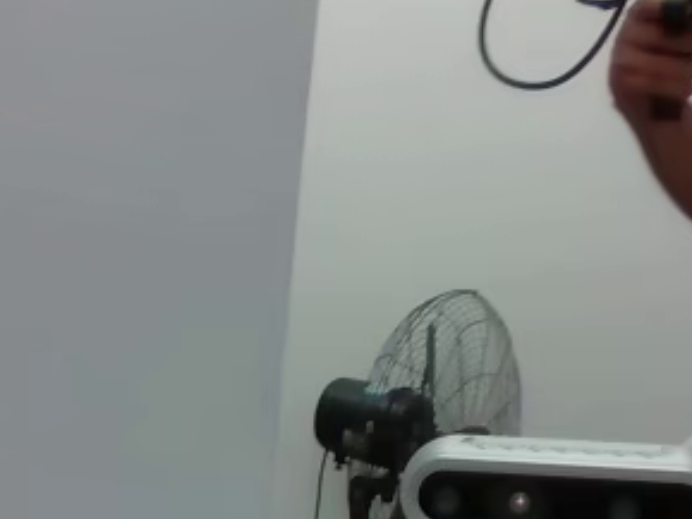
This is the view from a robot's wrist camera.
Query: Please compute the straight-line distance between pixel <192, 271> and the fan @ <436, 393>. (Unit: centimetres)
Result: 191.9 cm
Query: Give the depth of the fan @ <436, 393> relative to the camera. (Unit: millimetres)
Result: 2726 mm
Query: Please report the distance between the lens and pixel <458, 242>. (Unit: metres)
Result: 2.753 m
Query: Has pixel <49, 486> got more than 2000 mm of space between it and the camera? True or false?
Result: false
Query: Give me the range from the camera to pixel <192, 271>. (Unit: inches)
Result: 33.1 in
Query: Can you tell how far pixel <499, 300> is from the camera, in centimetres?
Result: 274.0 cm
